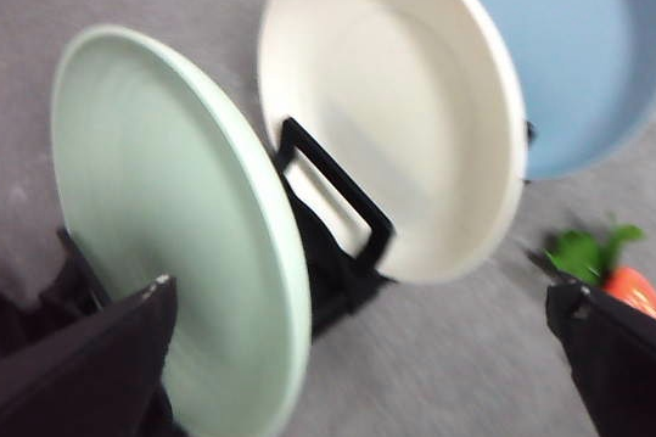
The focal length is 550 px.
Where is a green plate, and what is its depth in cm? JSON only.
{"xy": [168, 234], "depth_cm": 27.1}
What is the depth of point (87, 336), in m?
0.10
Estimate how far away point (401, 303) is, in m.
0.39
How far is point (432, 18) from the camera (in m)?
0.29
